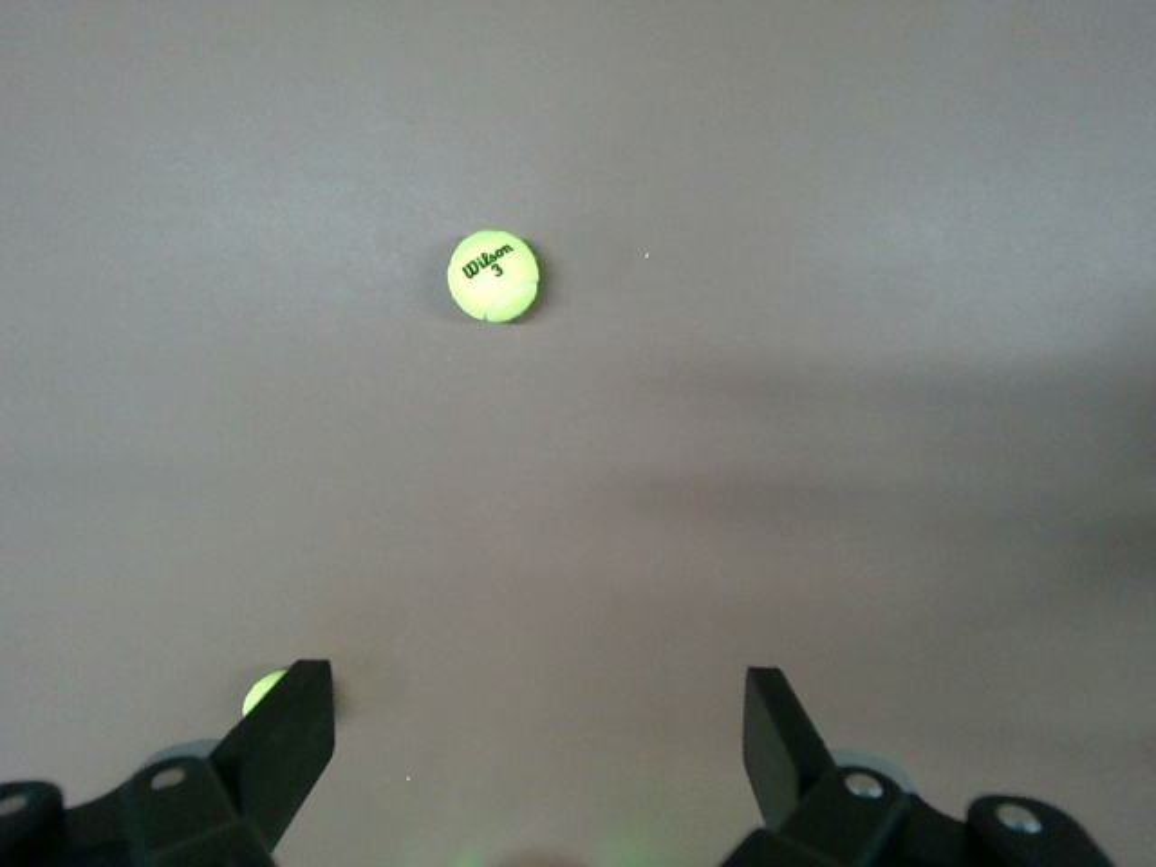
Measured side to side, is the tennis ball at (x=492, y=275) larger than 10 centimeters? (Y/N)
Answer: N
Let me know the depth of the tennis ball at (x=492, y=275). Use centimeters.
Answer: 50.9 centimeters
